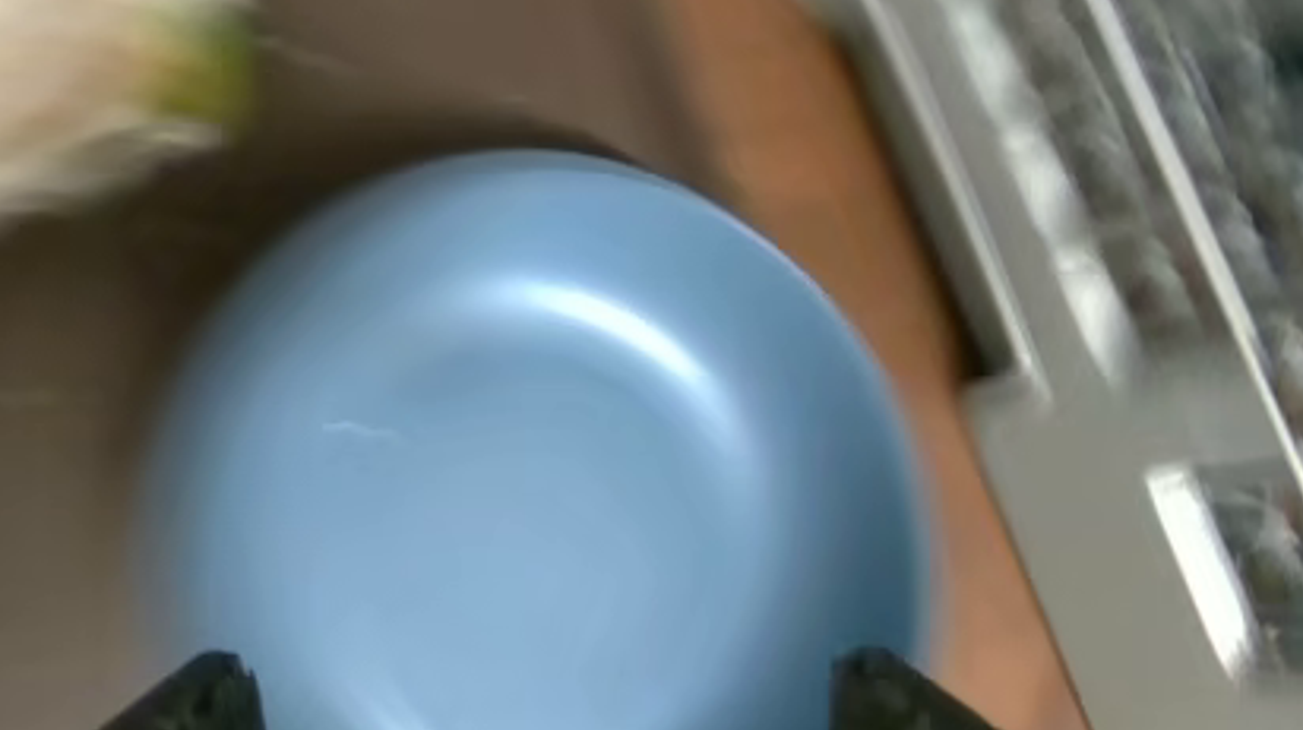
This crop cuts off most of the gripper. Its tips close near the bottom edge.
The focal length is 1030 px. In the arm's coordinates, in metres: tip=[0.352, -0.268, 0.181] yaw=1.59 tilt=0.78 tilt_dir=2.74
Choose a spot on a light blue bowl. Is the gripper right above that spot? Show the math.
Light blue bowl: at (536, 523)
Spot straight below the gripper: (256, 630)
Error right in the picture ~ 0.075 m
Error up in the picture ~ 0.030 m
Picture right, in the arm's axes = (cos(yaw), sin(yaw)) = (cos(1.59), sin(1.59)) = (-0.019, 1.000)
Picture up, in the arm's axes = (-sin(yaw), cos(yaw)) = (-1.000, -0.019)
Move = error right * picture right + error up * picture up = 0.075 * (-0.019, 1.000) + 0.030 * (-1.000, -0.019) = (-0.031, 0.074) m
New position = tip + move = (0.352, -0.268) + (-0.031, 0.074) = (0.321, -0.194) m
Length of the move = sqrt((-0.031)**2 + 0.074**2) = 0.080 m
Lined up (within 0.02 m)? 0.080 >= 0.02, so no
